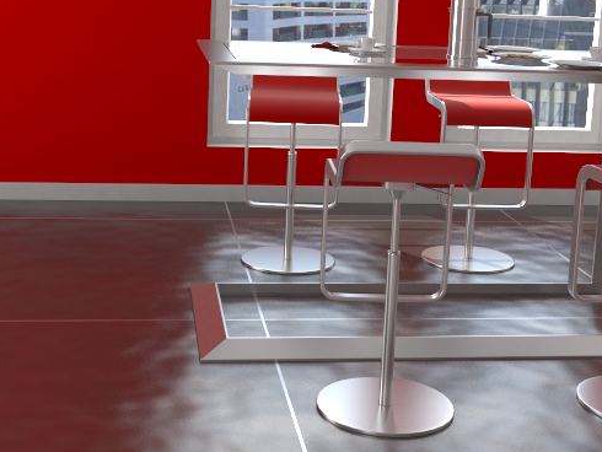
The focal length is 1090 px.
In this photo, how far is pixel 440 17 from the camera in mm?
5822

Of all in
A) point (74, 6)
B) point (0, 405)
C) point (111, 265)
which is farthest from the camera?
point (74, 6)

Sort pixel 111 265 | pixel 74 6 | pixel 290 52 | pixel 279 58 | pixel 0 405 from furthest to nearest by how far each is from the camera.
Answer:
pixel 74 6 → pixel 111 265 → pixel 290 52 → pixel 279 58 → pixel 0 405

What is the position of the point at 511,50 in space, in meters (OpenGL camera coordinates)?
(0.80, 0.67, -4.11)

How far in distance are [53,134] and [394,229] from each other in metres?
2.97

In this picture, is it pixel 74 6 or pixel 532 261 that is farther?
pixel 74 6

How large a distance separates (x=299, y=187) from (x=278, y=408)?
2714mm

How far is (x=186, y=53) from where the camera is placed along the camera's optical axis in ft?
18.6

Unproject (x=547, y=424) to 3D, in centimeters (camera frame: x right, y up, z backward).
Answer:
(73, -58, -330)

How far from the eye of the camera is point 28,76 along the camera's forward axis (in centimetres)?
559

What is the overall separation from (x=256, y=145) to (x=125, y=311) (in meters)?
1.99

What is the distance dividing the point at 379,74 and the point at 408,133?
2438 mm

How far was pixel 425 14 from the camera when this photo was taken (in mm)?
5804

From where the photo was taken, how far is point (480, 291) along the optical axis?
14.7ft

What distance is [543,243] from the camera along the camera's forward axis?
533 centimetres

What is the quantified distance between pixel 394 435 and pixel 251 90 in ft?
6.71

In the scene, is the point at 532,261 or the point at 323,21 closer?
the point at 532,261

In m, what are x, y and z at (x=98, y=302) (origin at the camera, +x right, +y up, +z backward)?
(-0.77, -0.29, -4.19)

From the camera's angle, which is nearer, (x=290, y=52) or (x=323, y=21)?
(x=290, y=52)

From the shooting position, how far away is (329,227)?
17.9ft

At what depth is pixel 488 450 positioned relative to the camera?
3.12 m

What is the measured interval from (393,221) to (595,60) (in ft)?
3.81

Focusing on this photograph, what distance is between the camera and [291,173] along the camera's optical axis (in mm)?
4732
